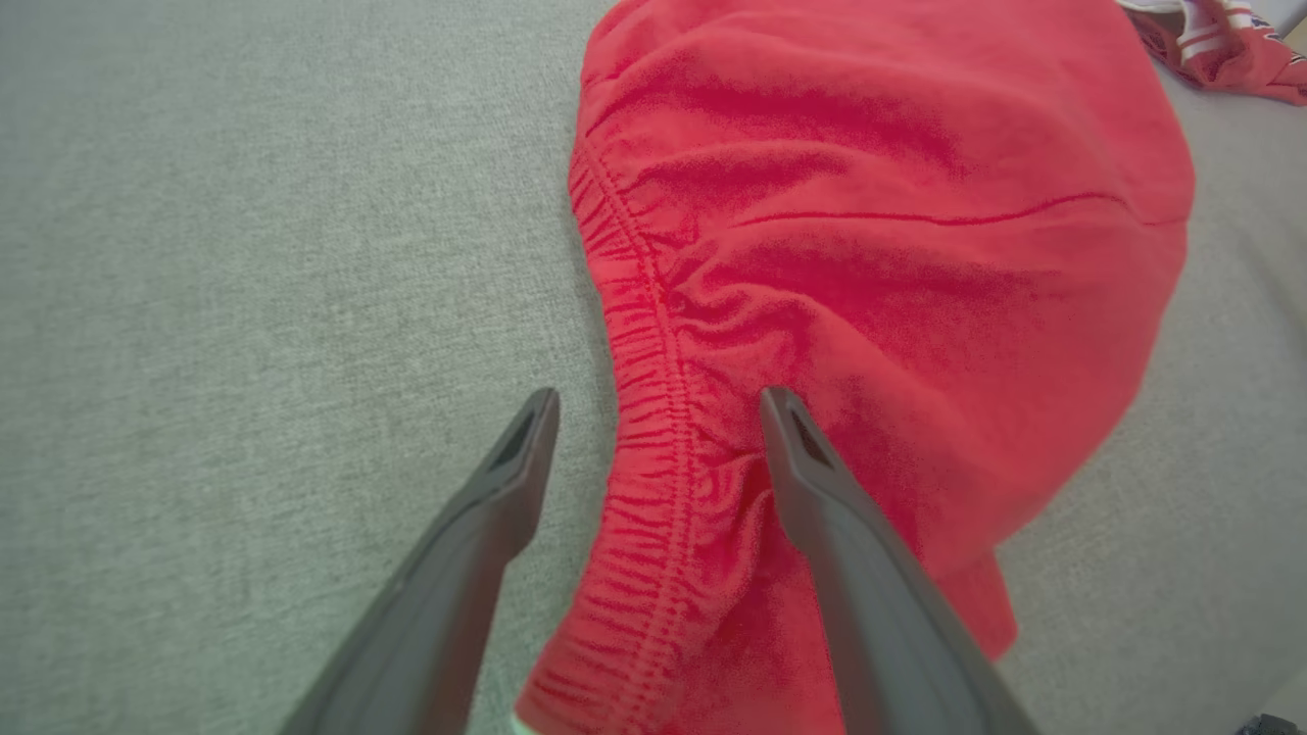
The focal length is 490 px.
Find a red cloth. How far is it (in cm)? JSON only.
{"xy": [882, 177], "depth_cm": 13.8}
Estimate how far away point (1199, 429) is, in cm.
16.3
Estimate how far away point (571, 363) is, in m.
0.13
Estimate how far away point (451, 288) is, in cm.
13.7
